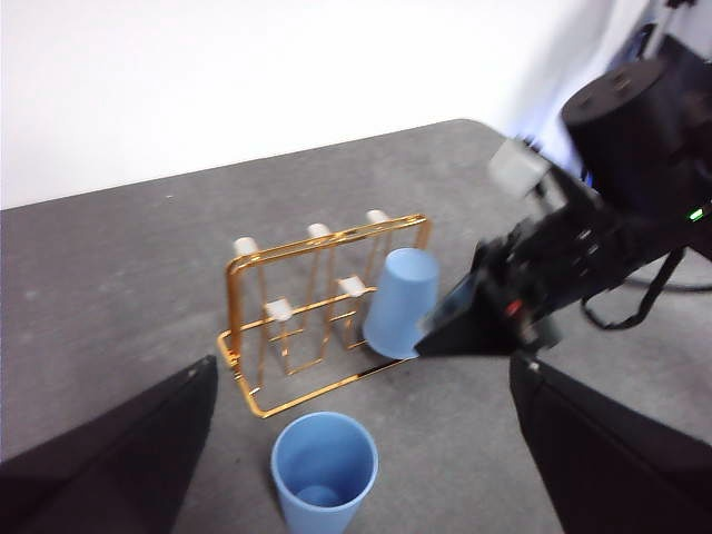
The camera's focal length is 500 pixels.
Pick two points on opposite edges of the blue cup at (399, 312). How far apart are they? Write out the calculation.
True span ≈ 13.0 cm
Edge pixels: (385, 355), (421, 250)
Apparent span = √((421 − 385)² + (355 − 250)²) = 111 px
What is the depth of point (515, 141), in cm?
36.0
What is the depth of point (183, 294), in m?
0.66
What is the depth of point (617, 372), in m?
0.65
